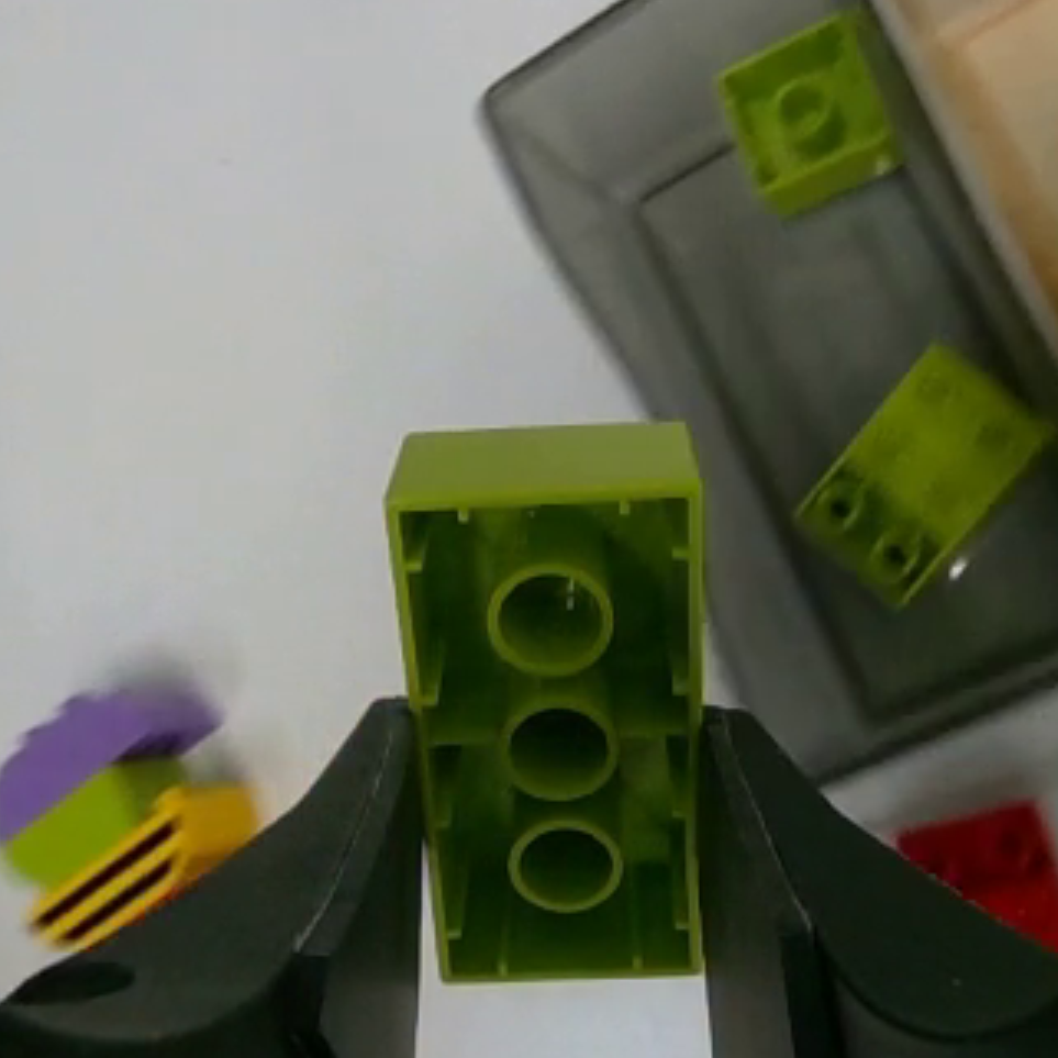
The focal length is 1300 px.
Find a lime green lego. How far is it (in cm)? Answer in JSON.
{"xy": [548, 578], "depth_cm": 13.9}
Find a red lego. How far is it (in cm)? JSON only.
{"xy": [997, 858], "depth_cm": 26.4}
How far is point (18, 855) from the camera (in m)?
0.353
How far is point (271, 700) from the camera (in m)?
0.360
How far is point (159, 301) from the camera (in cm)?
38.4
